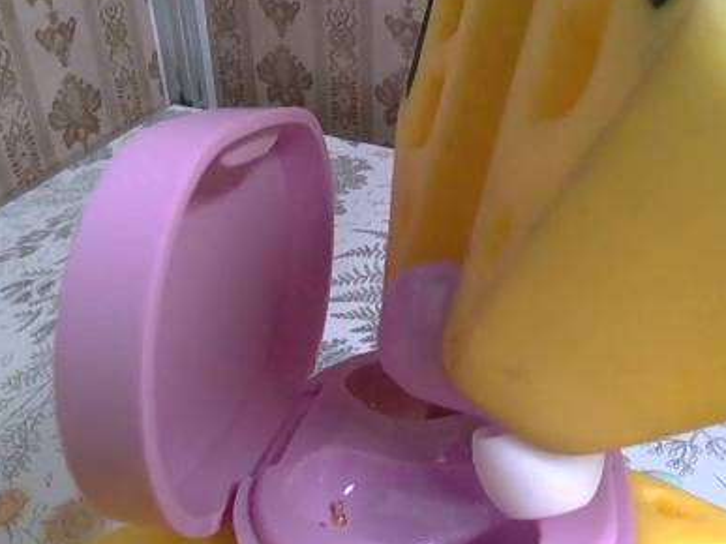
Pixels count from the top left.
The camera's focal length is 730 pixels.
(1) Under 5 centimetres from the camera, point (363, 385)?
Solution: no
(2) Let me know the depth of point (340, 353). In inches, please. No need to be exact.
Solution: 18 inches
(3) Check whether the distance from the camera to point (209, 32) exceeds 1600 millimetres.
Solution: no
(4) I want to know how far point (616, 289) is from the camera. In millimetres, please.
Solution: 47 millimetres
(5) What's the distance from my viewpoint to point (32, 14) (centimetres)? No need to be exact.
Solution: 64 centimetres
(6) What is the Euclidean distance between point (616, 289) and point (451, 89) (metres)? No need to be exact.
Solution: 0.04 metres
